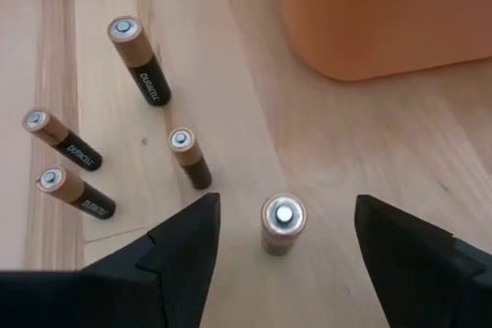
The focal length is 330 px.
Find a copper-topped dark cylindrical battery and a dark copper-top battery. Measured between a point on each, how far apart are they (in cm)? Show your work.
Copper-topped dark cylindrical battery: pixel (60, 182), depth ≈ 10.8 cm
Dark copper-top battery: pixel (282, 210), depth ≈ 9.7 cm
Gap across the image ≈ 7.3 cm
Depth gap = 10.8 - 9.7 = 1.1 cm
Distance = √(gap across the image² + depth gap²) = √(7.3² + 1.1²) = 7.4 cm
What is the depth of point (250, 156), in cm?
15.5
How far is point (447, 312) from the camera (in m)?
0.06
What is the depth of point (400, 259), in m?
0.08
